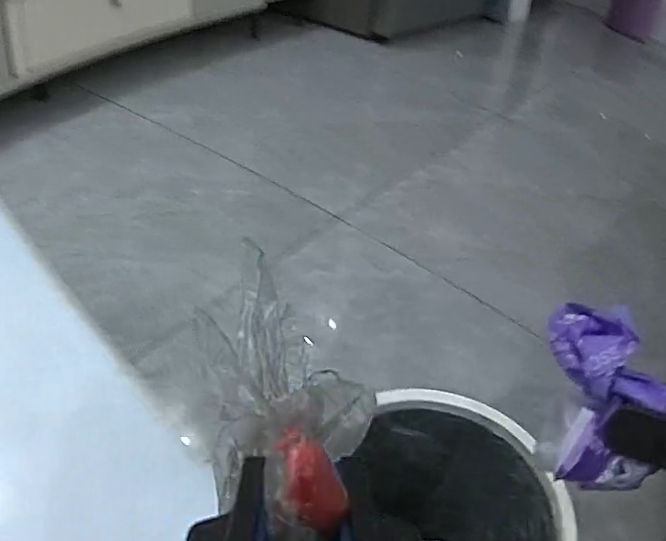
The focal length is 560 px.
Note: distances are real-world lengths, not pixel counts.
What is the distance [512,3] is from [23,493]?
2.863 meters

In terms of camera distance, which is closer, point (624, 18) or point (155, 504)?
point (155, 504)

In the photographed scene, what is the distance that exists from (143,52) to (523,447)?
67.92 inches

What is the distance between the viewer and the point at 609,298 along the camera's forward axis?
1032 millimetres

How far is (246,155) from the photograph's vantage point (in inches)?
49.40

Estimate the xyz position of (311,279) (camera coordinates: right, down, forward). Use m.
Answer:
(-0.038, 0.015, 0.967)

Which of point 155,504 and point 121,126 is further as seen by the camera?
point 121,126

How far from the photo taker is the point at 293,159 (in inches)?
49.66

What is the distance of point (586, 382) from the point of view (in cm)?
18.9

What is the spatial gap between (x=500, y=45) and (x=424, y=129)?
106.4cm

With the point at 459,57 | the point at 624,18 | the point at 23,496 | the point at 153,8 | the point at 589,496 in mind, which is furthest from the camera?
the point at 624,18

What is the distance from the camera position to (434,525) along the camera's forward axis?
542 mm

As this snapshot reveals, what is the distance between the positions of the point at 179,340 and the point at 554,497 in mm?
599

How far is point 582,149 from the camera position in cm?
154.2

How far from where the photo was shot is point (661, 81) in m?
2.384

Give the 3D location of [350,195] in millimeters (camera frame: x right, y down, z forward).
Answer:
(37, -159, 1174)

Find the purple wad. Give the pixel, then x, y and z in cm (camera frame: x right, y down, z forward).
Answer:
(596,350), at (10.0, 2.8, 19.4)

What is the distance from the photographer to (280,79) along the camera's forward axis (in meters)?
1.609

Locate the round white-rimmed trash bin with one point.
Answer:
[523, 443]

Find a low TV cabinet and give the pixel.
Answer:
[37,20]
